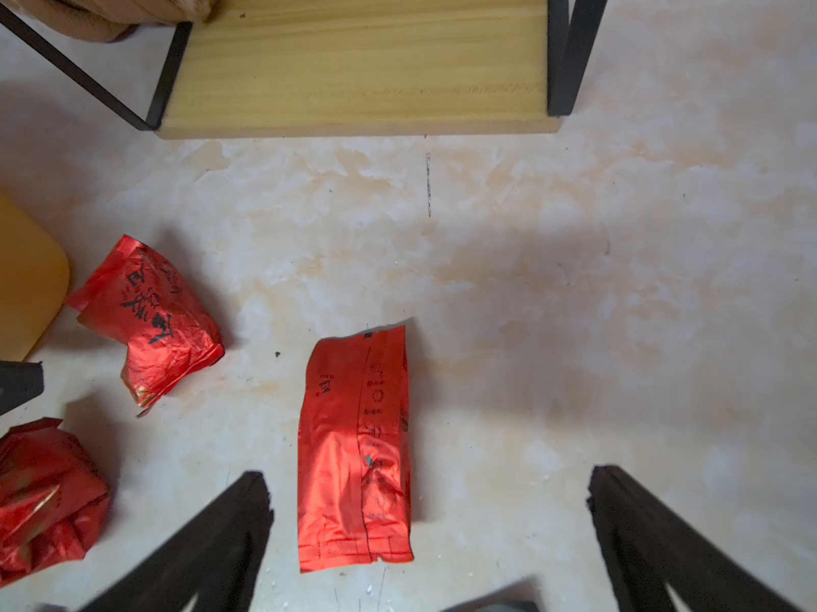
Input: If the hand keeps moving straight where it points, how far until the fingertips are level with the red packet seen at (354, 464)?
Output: about 0.053 m
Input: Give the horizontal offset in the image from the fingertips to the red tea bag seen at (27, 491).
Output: 0.191 m left
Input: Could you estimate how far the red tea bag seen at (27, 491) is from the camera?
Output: about 0.164 m
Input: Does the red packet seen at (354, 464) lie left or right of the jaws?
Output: left
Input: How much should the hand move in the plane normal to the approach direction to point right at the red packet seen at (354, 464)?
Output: 0.035 m left, then 0.051 m down
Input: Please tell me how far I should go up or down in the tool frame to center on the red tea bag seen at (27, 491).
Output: 0.061 m down
